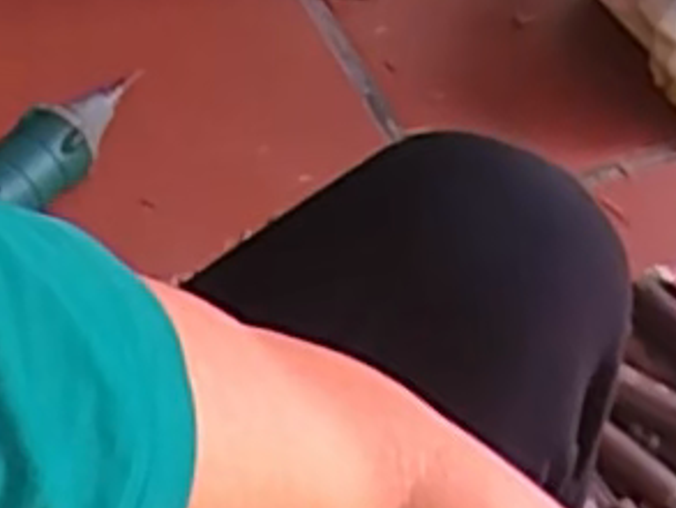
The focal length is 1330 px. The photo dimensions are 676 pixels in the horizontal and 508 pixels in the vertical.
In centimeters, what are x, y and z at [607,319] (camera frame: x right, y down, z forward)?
(8.5, 2.1, 42.0)

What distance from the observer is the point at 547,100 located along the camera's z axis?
41.13 inches

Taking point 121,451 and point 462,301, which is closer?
point 121,451

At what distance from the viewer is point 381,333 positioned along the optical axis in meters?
0.428

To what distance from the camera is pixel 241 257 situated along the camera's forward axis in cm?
44.7

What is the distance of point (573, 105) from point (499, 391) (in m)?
0.660

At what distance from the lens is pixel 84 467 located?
0.239 m

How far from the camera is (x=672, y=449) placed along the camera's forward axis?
0.711m

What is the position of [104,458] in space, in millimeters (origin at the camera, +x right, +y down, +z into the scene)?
(-42, 37, 245)

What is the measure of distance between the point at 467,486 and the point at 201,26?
88.0cm

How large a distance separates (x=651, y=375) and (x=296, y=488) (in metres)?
0.461

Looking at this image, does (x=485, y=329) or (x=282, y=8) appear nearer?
(x=485, y=329)

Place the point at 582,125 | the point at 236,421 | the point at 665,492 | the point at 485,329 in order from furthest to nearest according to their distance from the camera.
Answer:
the point at 582,125 → the point at 665,492 → the point at 485,329 → the point at 236,421

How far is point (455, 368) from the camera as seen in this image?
421 mm

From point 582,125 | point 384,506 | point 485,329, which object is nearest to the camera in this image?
point 384,506

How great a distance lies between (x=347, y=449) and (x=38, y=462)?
11.0cm

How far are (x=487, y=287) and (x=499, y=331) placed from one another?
15mm

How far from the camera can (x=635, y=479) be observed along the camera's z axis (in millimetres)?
711

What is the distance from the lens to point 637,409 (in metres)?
0.716

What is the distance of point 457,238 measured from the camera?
42.6 centimetres

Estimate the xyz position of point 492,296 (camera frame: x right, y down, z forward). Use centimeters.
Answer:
(4.9, 1.3, 42.3)

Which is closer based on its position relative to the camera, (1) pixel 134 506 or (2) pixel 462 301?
(1) pixel 134 506

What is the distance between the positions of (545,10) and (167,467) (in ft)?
2.962
